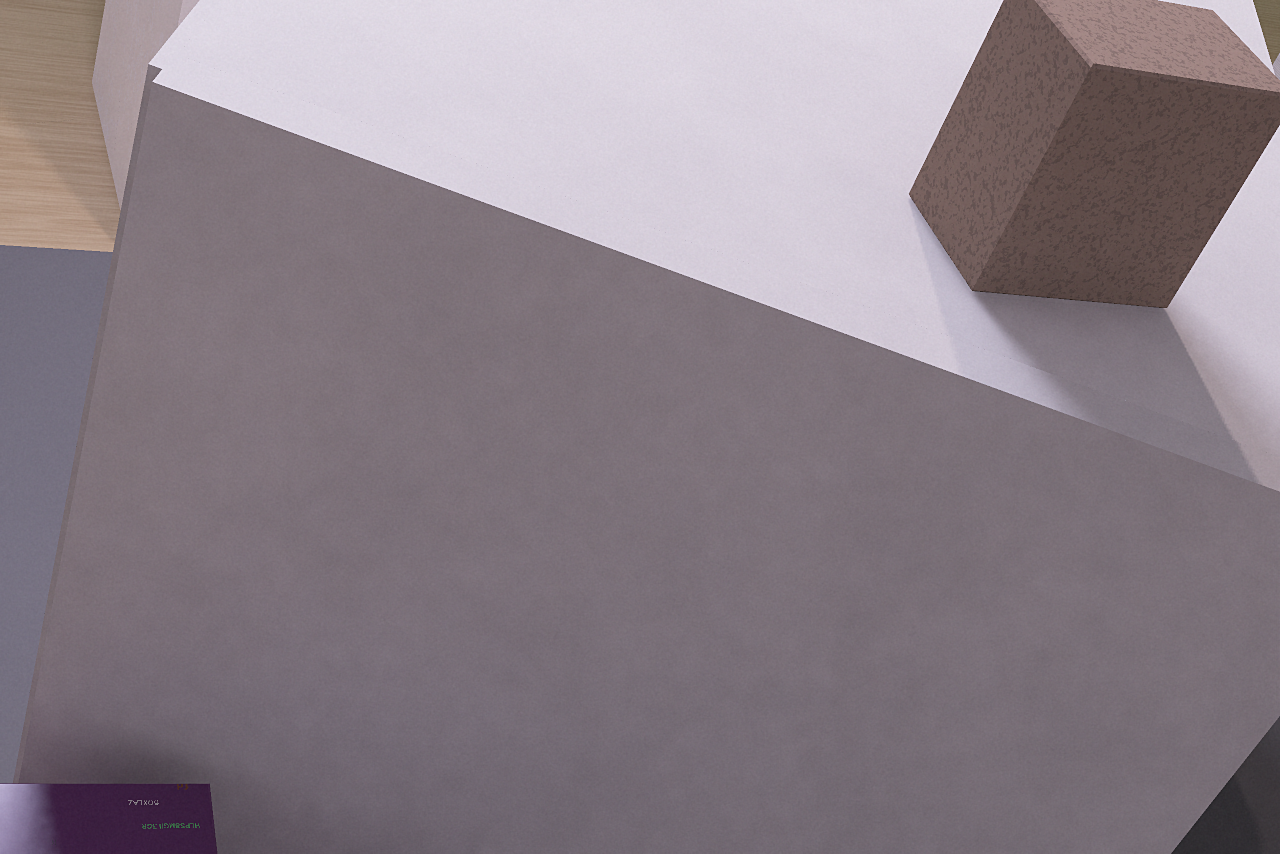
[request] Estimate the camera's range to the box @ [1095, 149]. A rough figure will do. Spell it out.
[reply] forty-five centimetres
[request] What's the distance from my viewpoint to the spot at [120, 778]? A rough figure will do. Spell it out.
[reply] fifty-six centimetres
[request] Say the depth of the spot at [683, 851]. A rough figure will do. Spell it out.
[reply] fifty-four centimetres
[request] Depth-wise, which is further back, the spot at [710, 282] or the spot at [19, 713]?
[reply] the spot at [19, 713]
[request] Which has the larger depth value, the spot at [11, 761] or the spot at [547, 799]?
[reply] the spot at [11, 761]
